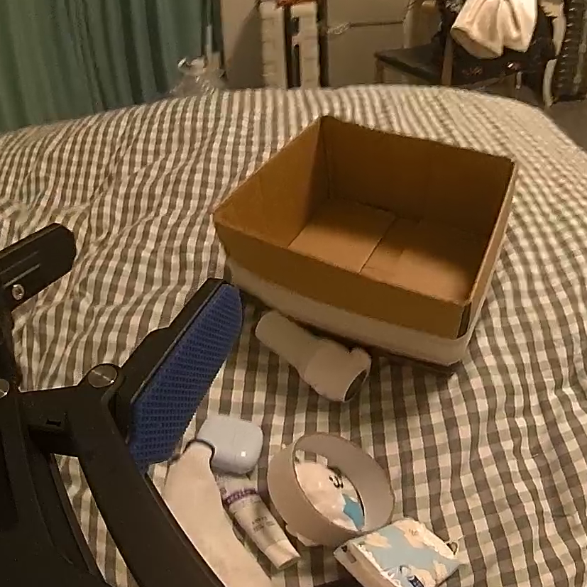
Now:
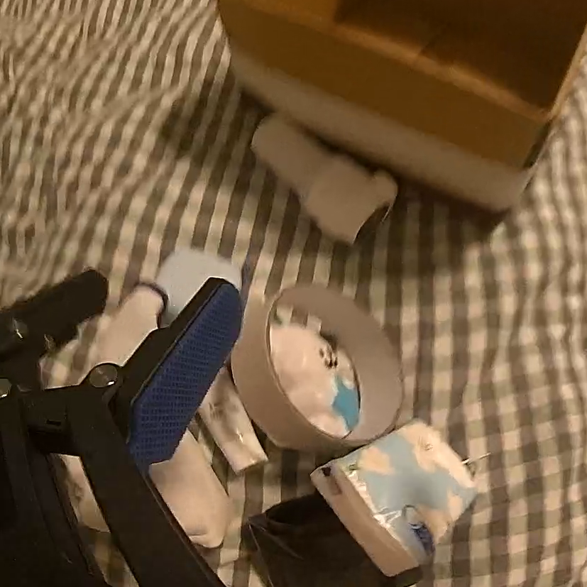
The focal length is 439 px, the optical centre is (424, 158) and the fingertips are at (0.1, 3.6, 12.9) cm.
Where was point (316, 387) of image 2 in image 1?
[330, 501]
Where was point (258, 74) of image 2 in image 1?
[254, 284]
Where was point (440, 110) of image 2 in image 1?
[391, 306]
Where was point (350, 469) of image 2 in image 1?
[360, 544]
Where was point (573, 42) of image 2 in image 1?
[491, 227]
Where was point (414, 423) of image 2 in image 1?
[404, 519]
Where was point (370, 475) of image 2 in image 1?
[374, 548]
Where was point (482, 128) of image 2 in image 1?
[423, 315]
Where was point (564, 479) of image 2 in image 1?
[527, 547]
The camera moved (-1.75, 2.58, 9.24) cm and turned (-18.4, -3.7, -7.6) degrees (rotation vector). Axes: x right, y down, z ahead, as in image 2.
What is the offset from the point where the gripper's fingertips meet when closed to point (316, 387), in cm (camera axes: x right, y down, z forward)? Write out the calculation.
Same point in image 1: (330, 501)
Lens distortion: too large to triangulate
Depth by eye ≈ 17.1 cm
Right of the camera ≈ -4.8 cm
Down from the camera ≈ 10.1 cm
From the fingertips = (right, down, depth) − fingertips = (-4.8, 10.1, 17.1) − (0.1, 3.6, 12.9) = (-4.9, 6.5, 4.2) cm
Between the fingers? no
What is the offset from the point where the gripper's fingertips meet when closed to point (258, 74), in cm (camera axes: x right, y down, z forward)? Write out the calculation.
Same point in image 1: (254, 284)
Lens distortion: too large to triangulate
Depth by eye ≈ 26.3 cm
Right of the camera ≈ -10.6 cm
Down from the camera ≈ -5.3 cm
From the fingertips = (right, down, depth) − fingertips = (-10.6, -5.3, 26.3) − (0.1, 3.6, 12.9) = (-10.7, -8.9, 13.4) cm
Between the fingers? no
